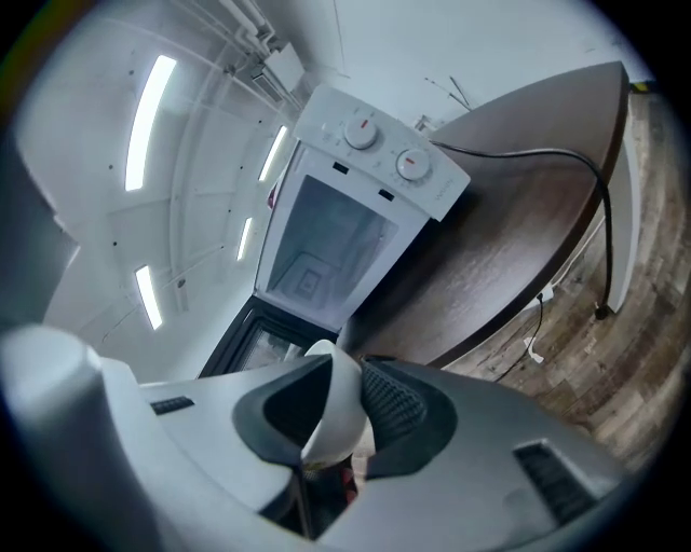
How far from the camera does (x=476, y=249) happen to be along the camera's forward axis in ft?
0.49

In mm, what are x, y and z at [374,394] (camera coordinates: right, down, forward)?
(16, 70, 82)

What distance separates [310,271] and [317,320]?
8.46 inches

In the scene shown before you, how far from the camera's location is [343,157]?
0.618ft

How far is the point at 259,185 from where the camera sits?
3.60 meters

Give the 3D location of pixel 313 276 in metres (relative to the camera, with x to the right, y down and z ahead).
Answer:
(-0.111, 0.008, 0.548)

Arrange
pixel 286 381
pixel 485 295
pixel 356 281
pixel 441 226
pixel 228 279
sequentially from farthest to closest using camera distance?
pixel 228 279 > pixel 356 281 > pixel 441 226 > pixel 485 295 > pixel 286 381

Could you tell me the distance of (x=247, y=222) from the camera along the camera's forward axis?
384.9 cm

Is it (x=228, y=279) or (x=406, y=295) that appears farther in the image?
(x=228, y=279)

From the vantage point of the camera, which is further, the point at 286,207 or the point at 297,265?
the point at 297,265

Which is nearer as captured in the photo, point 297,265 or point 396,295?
point 396,295

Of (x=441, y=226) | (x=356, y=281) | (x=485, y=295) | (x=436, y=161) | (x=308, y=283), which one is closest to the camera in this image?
(x=485, y=295)

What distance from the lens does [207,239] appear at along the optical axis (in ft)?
9.96

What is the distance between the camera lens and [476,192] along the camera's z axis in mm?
173

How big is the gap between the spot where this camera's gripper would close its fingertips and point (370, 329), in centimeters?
20.0

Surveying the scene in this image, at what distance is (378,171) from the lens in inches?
7.43

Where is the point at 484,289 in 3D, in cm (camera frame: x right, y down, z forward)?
(12.8, 1.4, 12.5)

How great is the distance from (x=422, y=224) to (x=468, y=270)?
12.1 cm

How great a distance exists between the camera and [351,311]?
0.36 metres

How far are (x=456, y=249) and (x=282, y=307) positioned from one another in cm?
36.7

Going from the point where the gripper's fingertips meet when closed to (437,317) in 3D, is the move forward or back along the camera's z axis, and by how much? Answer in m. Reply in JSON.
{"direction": "forward", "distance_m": 0.059}

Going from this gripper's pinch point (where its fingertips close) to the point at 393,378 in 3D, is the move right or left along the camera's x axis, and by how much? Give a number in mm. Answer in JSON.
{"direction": "right", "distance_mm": 30}

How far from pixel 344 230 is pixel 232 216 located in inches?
169.24

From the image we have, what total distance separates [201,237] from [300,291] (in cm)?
391.7

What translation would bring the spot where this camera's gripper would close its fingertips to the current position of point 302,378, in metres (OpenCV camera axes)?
(-0.014, -0.002, -0.037)

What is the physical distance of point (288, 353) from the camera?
1.071 ft

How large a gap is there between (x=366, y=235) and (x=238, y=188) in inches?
163.62
